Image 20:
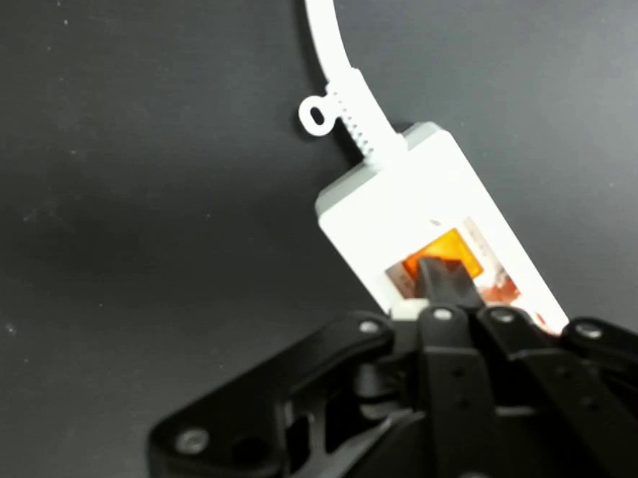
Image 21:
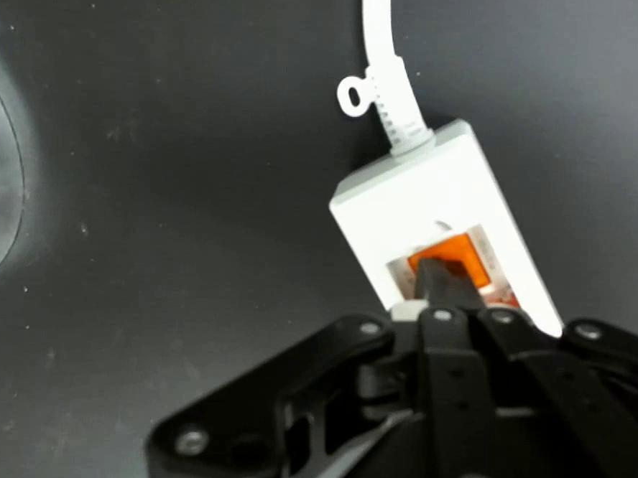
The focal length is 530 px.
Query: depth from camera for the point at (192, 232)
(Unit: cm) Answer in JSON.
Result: {"value_cm": 22.5}
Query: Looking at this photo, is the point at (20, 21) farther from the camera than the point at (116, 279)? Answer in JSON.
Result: {"value": false}
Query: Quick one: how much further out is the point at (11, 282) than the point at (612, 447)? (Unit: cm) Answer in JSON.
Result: {"value_cm": 18.0}
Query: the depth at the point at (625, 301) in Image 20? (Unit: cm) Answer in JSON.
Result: {"value_cm": 21.5}
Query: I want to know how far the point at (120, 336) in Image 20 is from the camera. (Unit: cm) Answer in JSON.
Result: {"value_cm": 21.6}
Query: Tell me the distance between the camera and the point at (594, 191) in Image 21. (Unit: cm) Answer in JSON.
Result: {"value_cm": 18.5}
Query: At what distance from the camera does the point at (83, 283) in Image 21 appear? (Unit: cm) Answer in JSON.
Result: {"value_cm": 24.6}
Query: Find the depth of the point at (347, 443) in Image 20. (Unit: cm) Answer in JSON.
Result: {"value_cm": 11.7}
